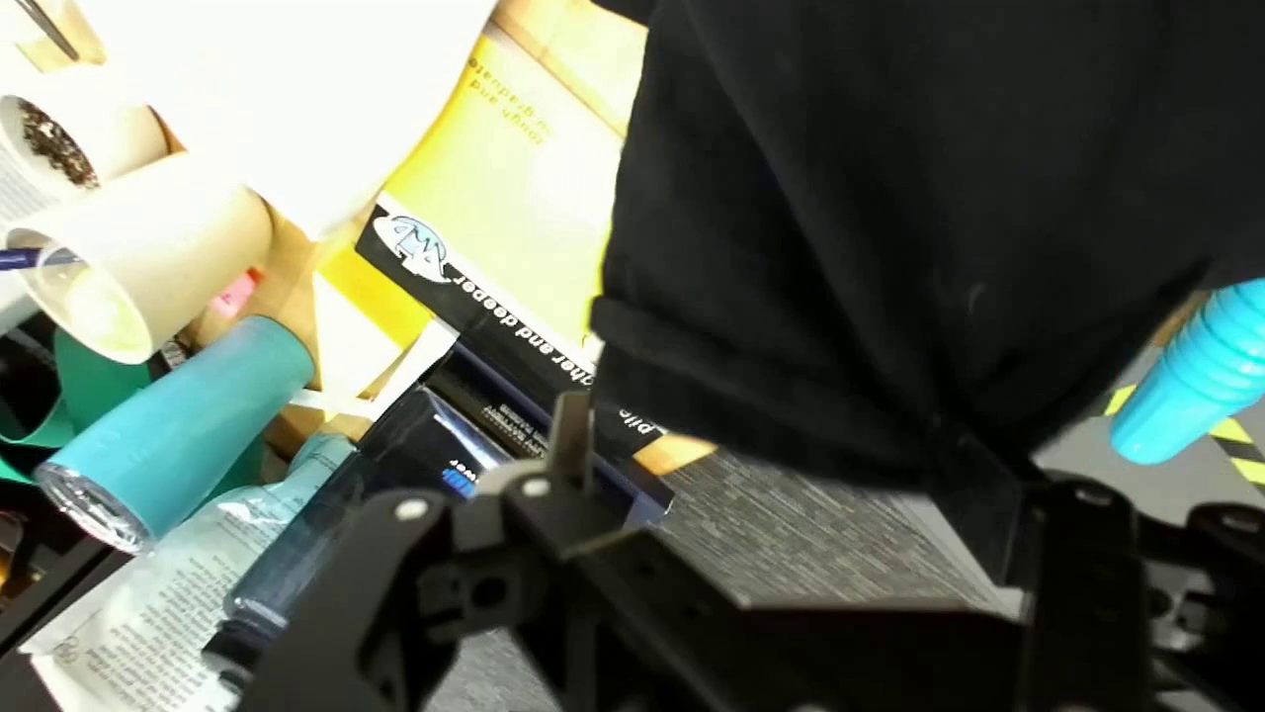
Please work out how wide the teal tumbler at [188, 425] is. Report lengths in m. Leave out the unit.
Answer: 0.083
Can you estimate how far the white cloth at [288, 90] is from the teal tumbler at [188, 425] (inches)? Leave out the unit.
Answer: 10.6
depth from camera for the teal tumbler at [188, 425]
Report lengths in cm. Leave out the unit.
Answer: 50.3
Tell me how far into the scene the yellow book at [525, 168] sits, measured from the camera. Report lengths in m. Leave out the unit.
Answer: 0.381
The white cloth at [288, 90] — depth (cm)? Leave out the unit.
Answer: 35.7
